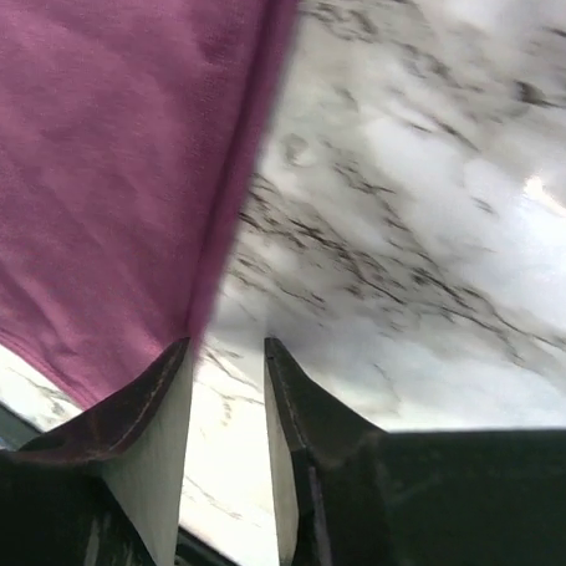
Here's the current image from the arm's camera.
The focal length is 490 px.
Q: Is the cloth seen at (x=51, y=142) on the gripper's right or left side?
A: left
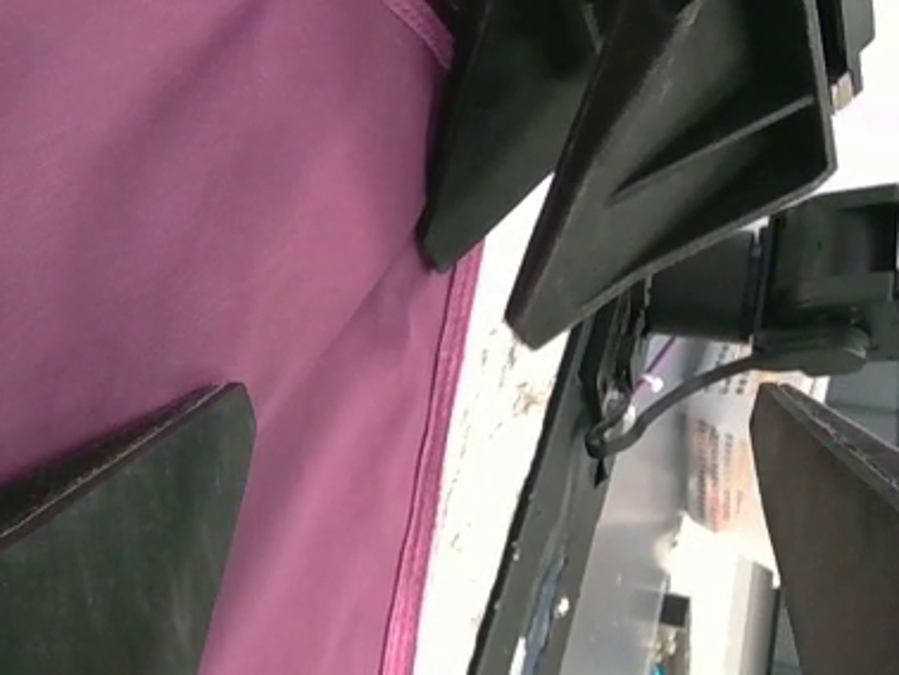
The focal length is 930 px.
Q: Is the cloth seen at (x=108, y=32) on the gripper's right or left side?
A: left
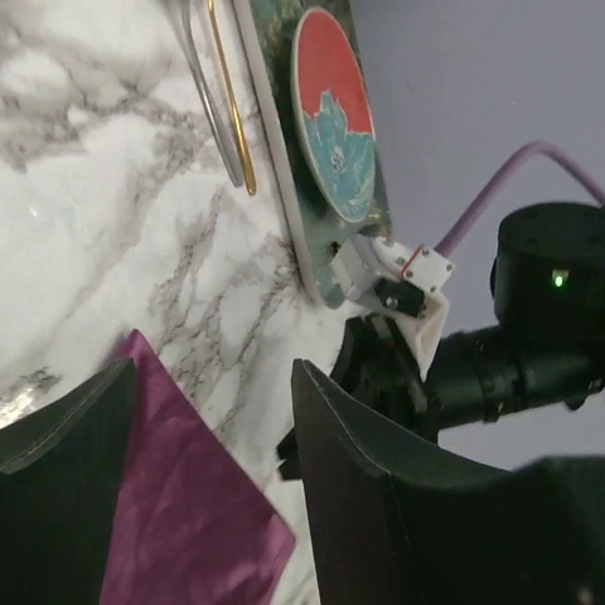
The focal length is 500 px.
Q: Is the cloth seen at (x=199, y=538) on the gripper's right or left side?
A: left
